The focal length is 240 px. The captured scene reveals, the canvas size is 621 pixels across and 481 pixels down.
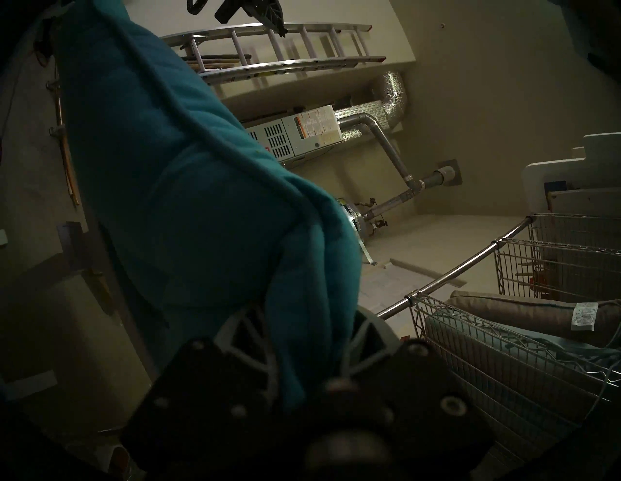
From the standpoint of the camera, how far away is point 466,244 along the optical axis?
1.851 metres

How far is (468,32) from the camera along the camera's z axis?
5.078 feet

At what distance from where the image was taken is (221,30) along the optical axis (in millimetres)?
1459

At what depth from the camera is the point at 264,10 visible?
32.0 centimetres

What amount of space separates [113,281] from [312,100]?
8.638 feet

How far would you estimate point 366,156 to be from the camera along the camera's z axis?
288.9 centimetres

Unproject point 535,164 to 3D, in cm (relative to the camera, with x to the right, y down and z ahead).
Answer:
(85.0, -26.0, 72.4)

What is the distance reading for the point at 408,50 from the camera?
7.115ft

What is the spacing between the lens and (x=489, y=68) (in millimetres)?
1564

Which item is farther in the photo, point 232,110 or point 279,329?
point 232,110

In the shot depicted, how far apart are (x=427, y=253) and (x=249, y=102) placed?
2036mm

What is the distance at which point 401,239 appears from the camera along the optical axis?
99.72 inches

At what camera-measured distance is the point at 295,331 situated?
0.274 feet

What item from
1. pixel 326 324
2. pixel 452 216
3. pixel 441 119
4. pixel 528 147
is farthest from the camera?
pixel 452 216

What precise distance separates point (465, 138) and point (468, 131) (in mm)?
79

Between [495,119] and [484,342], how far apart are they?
7.139 feet

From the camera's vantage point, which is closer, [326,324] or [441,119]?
[326,324]

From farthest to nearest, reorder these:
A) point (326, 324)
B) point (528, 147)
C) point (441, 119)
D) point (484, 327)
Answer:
point (441, 119), point (528, 147), point (484, 327), point (326, 324)

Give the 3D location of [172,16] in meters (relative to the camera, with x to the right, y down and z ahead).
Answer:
(-1.116, -1.803, 1.521)

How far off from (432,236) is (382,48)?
1932 millimetres

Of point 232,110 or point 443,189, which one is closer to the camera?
point 232,110

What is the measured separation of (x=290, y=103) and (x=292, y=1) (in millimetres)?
946

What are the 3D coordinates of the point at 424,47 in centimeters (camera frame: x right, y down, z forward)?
(117.0, -187.3, 203.1)
